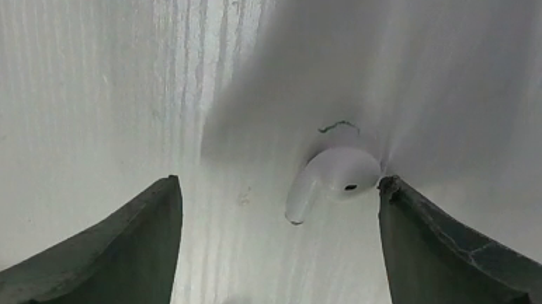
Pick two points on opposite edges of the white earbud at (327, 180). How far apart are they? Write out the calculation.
Real size ~ 1.3 cm
Opposite edges: (316, 158), (336, 197)
Apparent size = sqrt((336 - 316)**2 + (197 - 158)**2) = 44 px
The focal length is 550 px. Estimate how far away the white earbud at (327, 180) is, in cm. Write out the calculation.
Depth = focal length * real size / apparent size = 550 * 1.3 / 44 = 16.2 cm
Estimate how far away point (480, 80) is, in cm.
13.4
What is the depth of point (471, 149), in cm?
14.4
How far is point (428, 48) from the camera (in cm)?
13.3
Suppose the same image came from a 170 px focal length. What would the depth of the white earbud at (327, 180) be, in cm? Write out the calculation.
Depth = focal length * real size / apparent size = 170 * 1.3 / 44 = 5.0 cm
